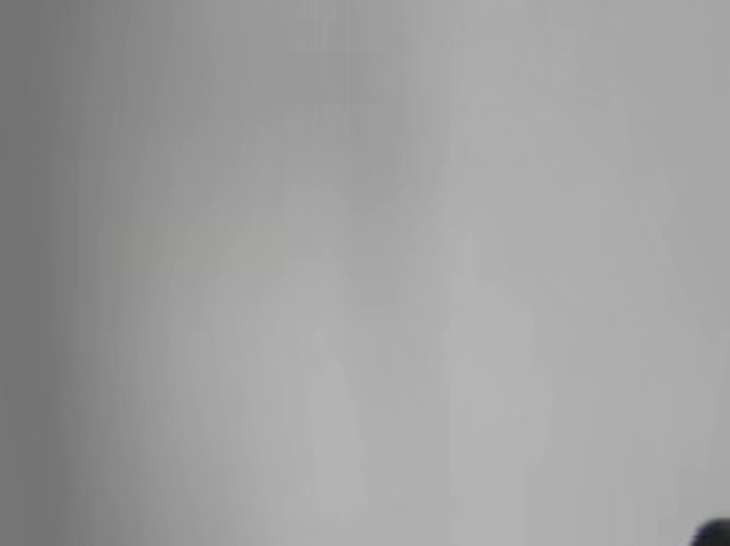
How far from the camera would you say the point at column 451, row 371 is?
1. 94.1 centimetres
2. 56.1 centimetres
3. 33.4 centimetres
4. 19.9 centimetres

3

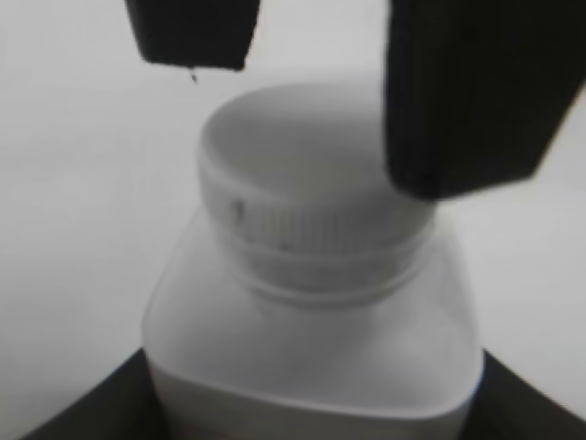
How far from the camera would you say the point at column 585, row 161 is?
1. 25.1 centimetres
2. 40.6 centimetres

1

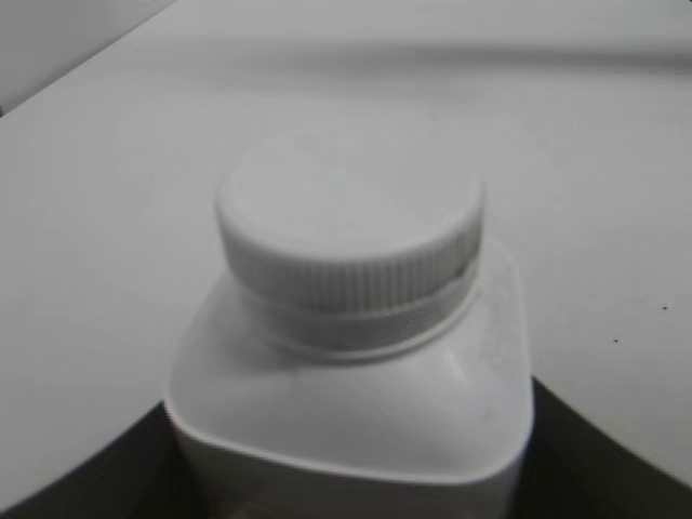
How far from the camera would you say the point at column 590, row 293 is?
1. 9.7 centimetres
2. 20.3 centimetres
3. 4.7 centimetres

2

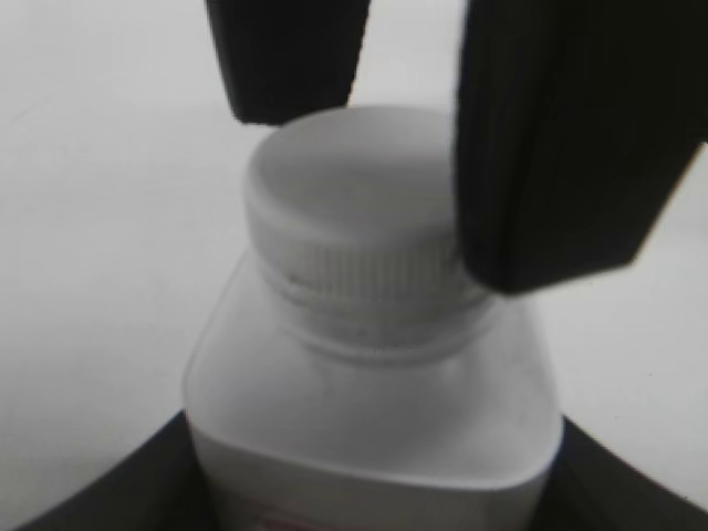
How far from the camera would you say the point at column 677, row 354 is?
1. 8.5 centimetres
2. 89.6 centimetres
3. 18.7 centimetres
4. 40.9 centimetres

3

